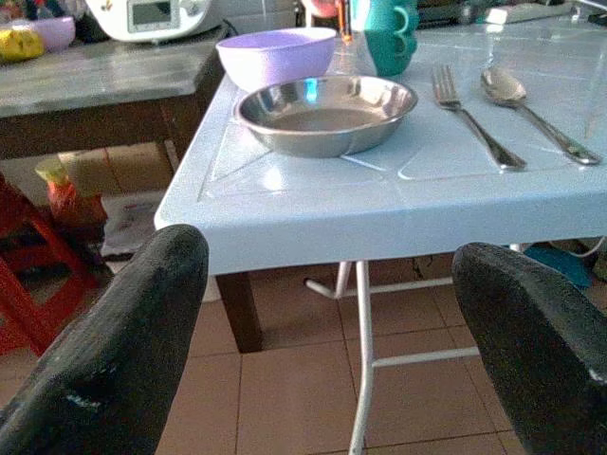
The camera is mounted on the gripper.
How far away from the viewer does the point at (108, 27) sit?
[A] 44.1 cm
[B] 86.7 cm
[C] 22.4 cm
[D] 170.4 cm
B
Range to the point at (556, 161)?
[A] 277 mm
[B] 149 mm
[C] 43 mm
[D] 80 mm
A
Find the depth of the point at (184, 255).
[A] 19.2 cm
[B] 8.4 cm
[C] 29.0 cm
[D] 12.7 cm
B
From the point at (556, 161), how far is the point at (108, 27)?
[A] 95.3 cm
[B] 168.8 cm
A
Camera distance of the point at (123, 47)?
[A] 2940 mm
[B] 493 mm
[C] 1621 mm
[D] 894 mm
D
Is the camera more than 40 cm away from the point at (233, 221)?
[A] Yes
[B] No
B
